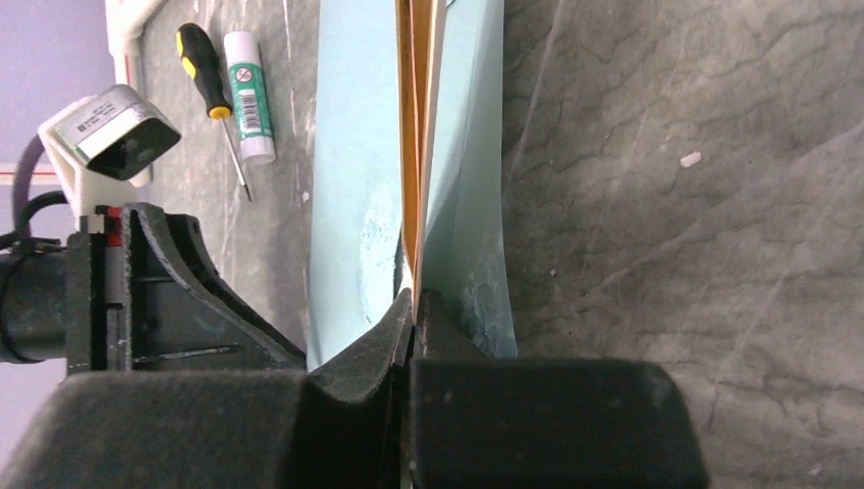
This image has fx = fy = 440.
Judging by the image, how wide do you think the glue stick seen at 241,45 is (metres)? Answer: Close to 0.020 metres.
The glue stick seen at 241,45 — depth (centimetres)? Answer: Looks like 27.5 centimetres.
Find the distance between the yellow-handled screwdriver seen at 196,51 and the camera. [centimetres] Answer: Looks like 33.2 centimetres.
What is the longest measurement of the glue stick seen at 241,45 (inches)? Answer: Looks like 3.3 inches.
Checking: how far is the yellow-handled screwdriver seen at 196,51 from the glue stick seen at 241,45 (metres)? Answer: Estimated: 0.087 metres.
